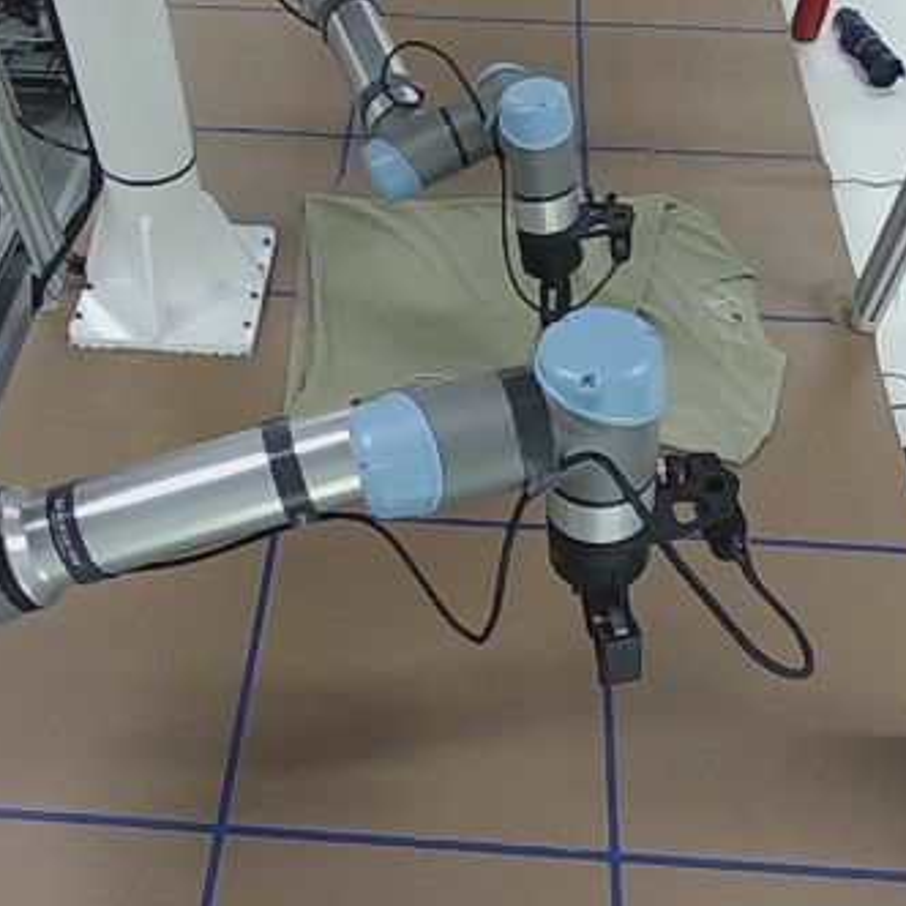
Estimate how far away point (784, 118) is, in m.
1.77
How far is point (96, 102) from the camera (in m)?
1.19
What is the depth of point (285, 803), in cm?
104.1
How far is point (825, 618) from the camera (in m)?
1.17
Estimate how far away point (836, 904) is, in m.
0.98
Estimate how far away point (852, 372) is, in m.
1.40
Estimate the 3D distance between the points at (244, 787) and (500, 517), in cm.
45.1
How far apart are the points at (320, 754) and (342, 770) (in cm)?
3.0
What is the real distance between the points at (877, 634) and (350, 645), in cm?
60.4
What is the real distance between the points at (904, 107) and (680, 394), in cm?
107.1
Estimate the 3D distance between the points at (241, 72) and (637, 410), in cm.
154.3
